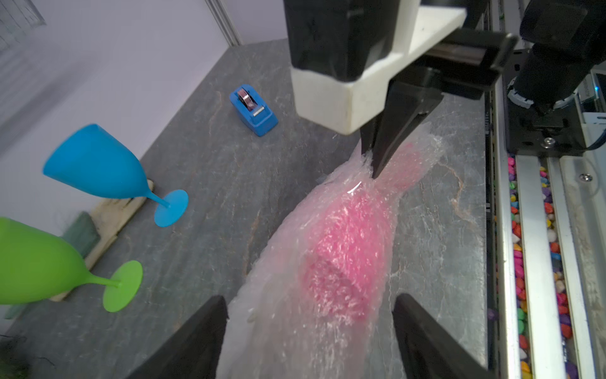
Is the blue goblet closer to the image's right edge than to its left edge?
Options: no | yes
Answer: no
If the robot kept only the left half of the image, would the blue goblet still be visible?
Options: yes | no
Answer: yes
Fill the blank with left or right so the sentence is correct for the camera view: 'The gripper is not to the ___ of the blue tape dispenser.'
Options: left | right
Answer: left
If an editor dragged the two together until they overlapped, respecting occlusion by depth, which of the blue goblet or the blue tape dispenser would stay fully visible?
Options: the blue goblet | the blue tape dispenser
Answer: the blue goblet
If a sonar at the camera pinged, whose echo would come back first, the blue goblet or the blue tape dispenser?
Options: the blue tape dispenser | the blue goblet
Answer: the blue goblet
